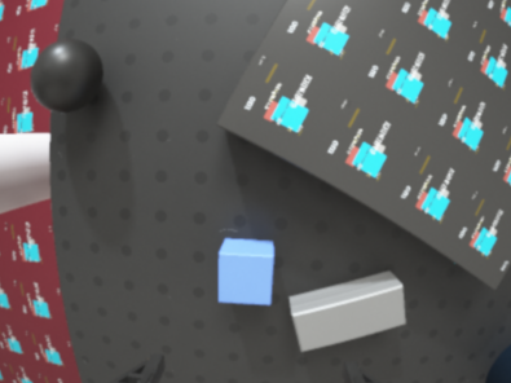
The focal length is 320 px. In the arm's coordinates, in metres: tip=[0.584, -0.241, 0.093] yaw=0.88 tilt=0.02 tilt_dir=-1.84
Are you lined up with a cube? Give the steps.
Cube: pixel (246, 272)
Spot straight below the gripper: (258, 292)
Gap right in the image ≈ -0.007 m
Gap up in the image ≈ 0.012 m
Image right, in the arm's axes = (cos(yaw), sin(yaw)) = (cos(0.88), sin(0.88)) = (0.637, 0.771)
Image up, in the arm's axes = (-sin(yaw), cos(yaw)) = (-0.771, 0.637)
Move = gap right × image right + gap up × image up = -0.007 × (0.637, 0.771) + 0.012 × (-0.771, 0.637) = (-0.014, 0.002) m
Goal = tip + move = (0.584, -0.241) + (-0.014, 0.002) = (0.570, -0.239) m
Length of the move = √((-0.014)² + 0.002²) = 0.014 m
Lined up (within 0.02 m)? 0.014 < 0.02, so yes
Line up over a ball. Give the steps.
Ball: pixel (66, 75)
Spot straight below the gripper: (258, 292)
Gap right in the image ≈ -0.115 m
Gap up in the image ≈ 0.130 m
Image right, in the arm's axes = (cos(yaw), sin(yaw)) = (cos(0.88), sin(0.88)) = (0.637, 0.771)
Image up, in the arm's axes = (-sin(yaw), cos(yaw)) = (-0.771, 0.637)
Move = gap right × image right + gap up × image up = -0.115 × (0.637, 0.771) + 0.130 × (-0.771, 0.637) = (-0.173, -0.006) m
Goal = tip + move = (0.584, -0.241) + (-0.173, -0.006) = (0.411, -0.247) m
Length of the move = √((-0.173)² + (-0.006)²) = 0.173 m
Already lined up (within 0.02 m)? 0.173 ≥ 0.02, so no
